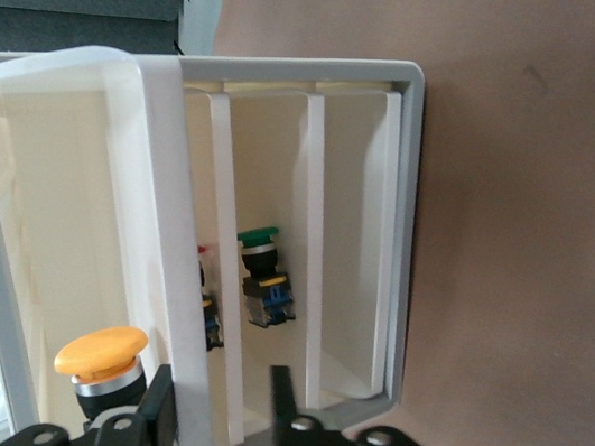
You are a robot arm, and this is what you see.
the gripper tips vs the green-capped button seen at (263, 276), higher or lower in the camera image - Lower
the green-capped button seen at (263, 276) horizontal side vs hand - Right
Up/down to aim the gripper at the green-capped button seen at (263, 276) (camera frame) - Up
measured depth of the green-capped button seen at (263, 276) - 35.3 centimeters
